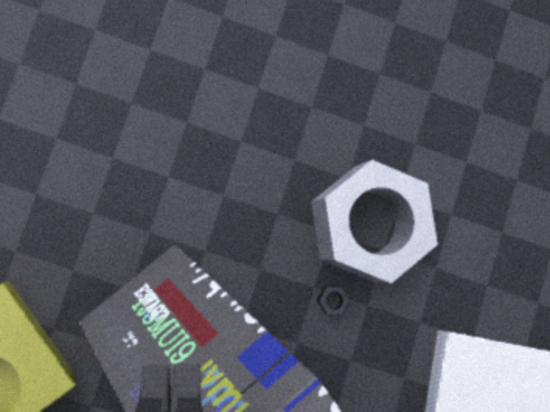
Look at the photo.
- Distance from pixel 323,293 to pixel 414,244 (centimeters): 3.7
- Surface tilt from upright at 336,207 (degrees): 89
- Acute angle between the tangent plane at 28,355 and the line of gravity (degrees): 90
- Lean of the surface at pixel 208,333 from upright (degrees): 23
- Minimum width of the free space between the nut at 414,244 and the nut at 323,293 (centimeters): 0.7
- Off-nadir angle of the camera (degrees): 12
